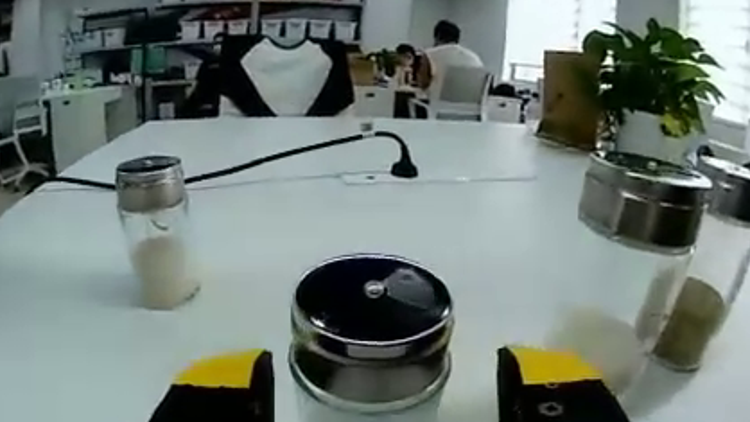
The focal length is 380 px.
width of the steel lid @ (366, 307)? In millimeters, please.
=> Approx. 39mm
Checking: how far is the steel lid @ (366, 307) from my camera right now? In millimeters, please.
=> Approx. 89mm
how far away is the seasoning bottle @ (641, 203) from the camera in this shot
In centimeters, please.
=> Approx. 10.3cm
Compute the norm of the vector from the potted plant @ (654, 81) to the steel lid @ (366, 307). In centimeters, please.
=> Approx. 88.7cm
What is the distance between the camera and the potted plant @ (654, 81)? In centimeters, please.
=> Approx. 68.0cm
